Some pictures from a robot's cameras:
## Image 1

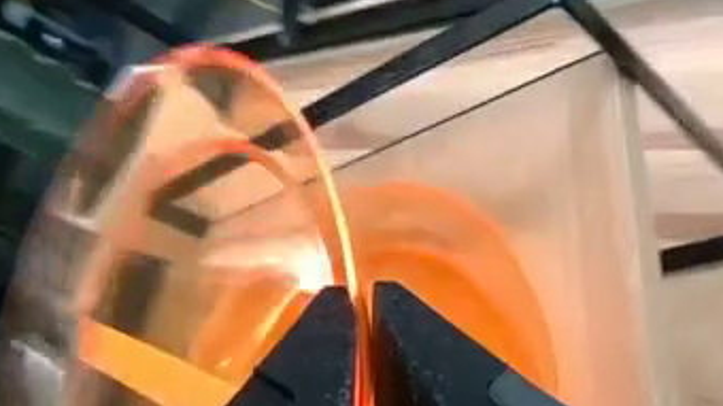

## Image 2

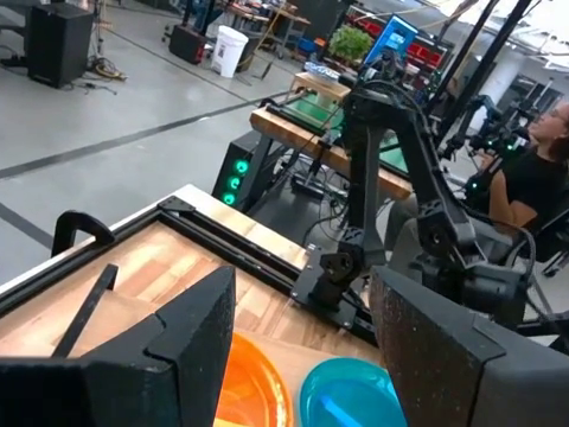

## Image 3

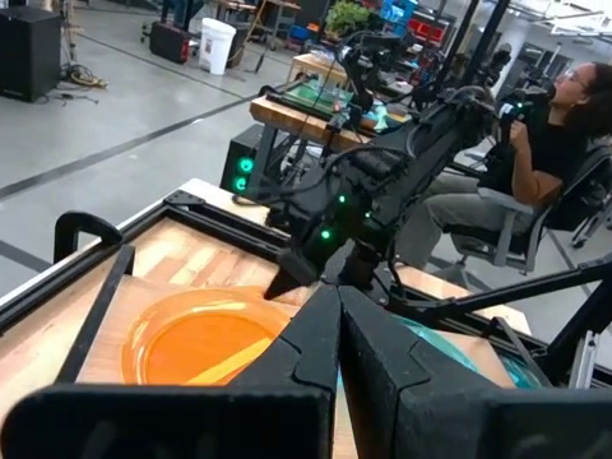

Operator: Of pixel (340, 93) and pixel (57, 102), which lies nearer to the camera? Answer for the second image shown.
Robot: pixel (340, 93)
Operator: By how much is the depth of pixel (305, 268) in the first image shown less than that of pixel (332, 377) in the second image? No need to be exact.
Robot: 24 cm
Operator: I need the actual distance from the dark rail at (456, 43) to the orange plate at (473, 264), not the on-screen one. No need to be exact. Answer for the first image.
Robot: around 6 cm
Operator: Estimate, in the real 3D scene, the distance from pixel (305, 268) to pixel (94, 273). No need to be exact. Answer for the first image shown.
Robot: around 8 cm
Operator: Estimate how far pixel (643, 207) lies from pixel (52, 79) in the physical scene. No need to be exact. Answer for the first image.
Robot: around 38 cm
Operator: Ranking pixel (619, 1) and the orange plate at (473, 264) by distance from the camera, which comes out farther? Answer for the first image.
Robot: pixel (619, 1)
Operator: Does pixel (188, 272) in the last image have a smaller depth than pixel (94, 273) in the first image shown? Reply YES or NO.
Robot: NO
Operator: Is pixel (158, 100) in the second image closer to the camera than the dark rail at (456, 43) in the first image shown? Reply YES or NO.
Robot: NO
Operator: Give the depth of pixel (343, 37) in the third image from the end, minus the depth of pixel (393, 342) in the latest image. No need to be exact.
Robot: 50 cm
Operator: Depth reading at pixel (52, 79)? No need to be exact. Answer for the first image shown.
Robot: around 44 cm
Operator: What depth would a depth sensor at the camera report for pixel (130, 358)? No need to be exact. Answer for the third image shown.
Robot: around 31 cm
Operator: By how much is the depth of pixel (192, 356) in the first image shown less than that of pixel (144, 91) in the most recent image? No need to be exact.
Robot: 393 cm
